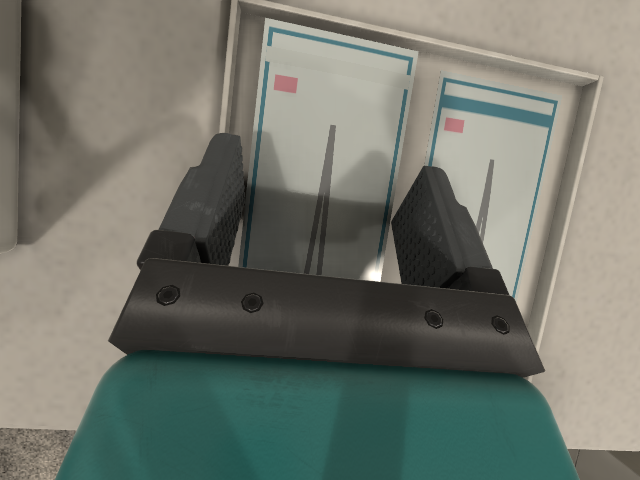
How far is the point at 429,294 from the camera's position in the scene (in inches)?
2.83

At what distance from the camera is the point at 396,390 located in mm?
56

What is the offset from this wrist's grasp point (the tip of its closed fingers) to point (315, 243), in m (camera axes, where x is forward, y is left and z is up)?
(0.011, 0.005, -0.027)

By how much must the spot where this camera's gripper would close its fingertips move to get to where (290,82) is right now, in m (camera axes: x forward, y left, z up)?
(0.004, 0.017, 0.049)

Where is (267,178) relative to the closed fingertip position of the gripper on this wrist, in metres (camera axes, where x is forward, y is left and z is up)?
(0.008, 0.029, 0.005)

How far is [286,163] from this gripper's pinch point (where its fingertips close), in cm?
2.4

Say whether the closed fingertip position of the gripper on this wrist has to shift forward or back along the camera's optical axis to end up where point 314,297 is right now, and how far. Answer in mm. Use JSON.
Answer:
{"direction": "back", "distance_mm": 63}

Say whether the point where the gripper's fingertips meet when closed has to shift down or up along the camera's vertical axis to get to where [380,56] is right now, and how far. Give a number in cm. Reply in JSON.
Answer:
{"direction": "up", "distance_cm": 6.4}

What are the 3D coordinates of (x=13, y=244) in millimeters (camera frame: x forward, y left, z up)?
(135, 147, -2)

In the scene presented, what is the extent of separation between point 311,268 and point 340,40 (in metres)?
0.111

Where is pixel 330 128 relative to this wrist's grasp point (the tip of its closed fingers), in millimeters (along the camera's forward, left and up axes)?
(7, -2, 28)

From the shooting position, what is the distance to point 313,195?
0.137 meters

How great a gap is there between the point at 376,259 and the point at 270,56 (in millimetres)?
111

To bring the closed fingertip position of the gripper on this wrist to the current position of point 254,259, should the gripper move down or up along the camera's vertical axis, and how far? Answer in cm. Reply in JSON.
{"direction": "down", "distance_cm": 3.5}

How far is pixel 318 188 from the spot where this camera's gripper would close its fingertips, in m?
0.009

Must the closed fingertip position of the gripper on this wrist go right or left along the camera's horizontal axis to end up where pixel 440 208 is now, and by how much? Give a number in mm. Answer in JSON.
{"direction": "right", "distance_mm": 41}

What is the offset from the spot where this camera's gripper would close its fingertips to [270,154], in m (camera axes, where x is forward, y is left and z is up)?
(0.007, 0.027, 0.016)

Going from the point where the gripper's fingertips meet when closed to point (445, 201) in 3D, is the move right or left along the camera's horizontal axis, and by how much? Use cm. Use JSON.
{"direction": "right", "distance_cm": 4.4}

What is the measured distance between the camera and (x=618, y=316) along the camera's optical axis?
0.189m

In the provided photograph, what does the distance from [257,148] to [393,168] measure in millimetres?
69
